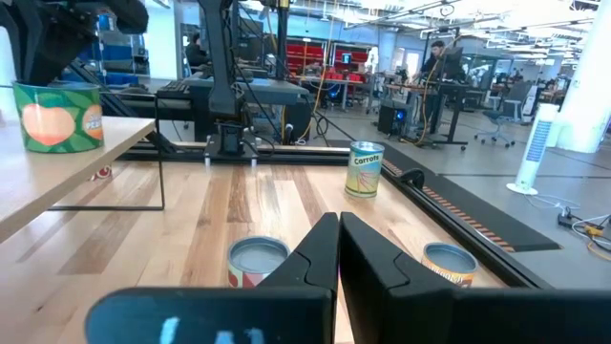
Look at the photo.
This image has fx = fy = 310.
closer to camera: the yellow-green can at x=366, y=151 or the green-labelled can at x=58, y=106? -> green-labelled can
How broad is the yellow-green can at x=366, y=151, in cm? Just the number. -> 6.0
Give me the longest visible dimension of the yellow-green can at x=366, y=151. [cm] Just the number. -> 10.6
